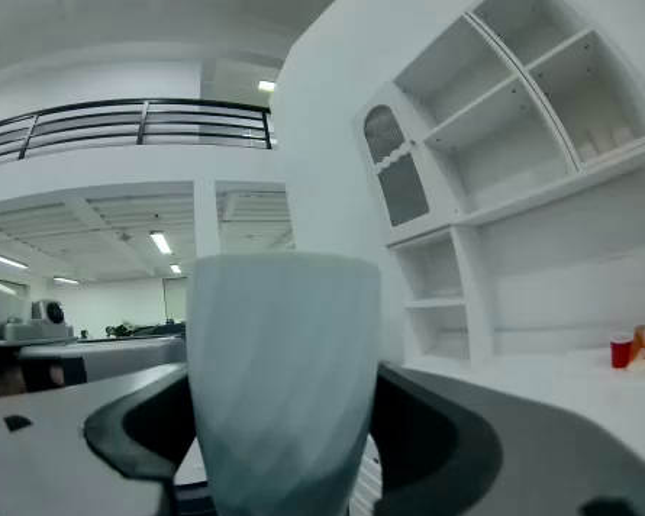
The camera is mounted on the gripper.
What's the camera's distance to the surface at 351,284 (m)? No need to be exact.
0.08 meters.
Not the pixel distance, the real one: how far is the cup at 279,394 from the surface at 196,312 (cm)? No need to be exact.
4 centimeters.
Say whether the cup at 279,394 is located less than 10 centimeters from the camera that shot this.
Yep.
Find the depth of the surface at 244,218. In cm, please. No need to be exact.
348 centimeters.
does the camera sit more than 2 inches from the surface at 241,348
Yep.
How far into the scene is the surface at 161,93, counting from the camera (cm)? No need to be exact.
218 centimeters.
